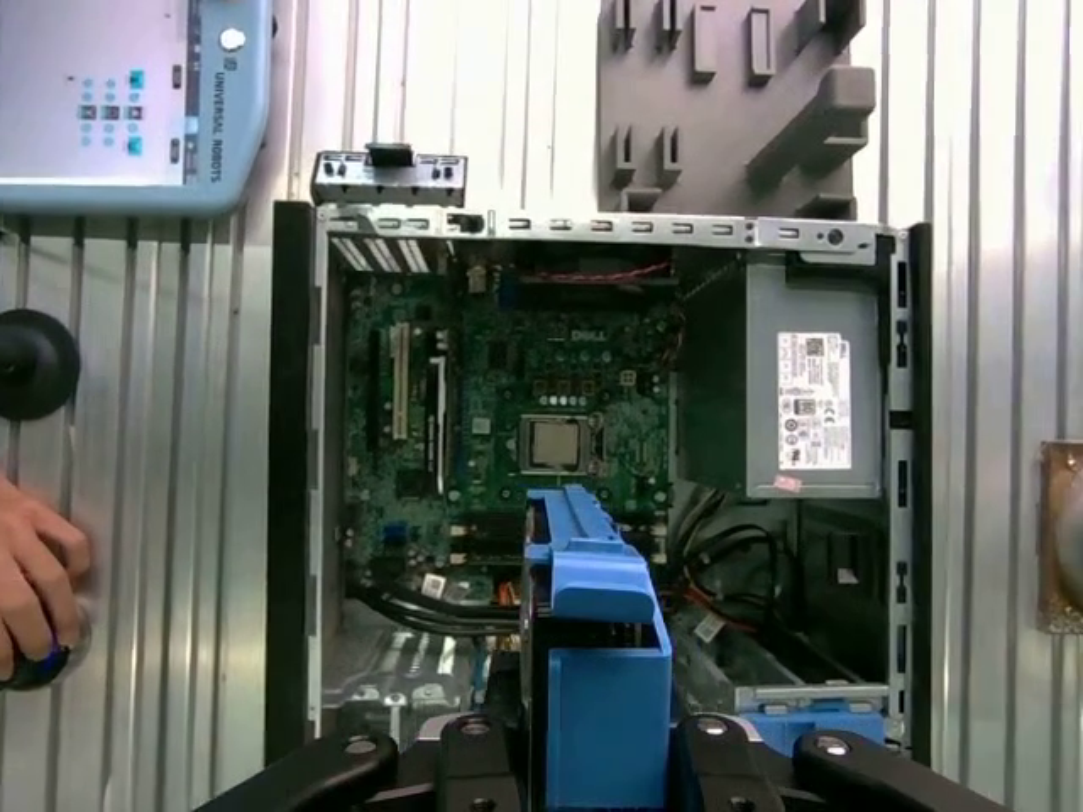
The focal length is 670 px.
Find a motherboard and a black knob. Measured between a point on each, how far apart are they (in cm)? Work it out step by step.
Motherboard: pixel (498, 384), depth: about 50.5 cm
Black knob: pixel (39, 354), depth: about 49.0 cm
Difference across the image: about 34.0 cm
Depth difference = 50.5 - 49.0 = 1.5 cm
Distance = sqrt(difference across the image^2 + depth difference^2) = sqrt(34.0^2 + 1.5^2) = 34.0 cm
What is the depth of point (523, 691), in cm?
12.9
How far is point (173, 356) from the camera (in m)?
0.51
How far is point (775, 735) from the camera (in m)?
0.36
